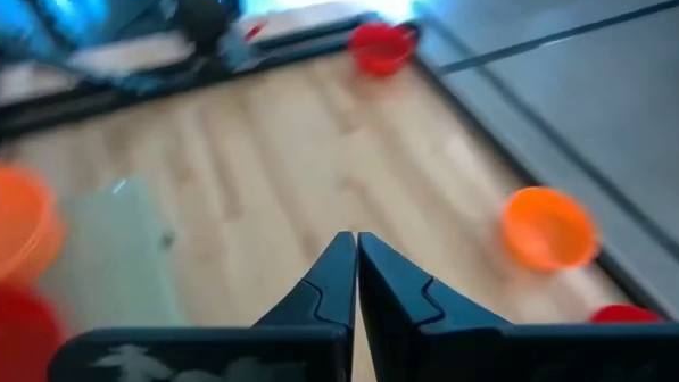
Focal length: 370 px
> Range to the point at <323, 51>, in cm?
Its depth is about 73.5 cm.
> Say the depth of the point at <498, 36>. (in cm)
Approximately 232.9 cm.
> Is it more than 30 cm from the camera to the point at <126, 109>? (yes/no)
yes
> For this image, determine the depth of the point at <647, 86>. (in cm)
It's roughly 213.0 cm from the lens.
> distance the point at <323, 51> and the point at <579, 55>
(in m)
Just about 2.210 m.
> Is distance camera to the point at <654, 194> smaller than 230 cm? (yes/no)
yes
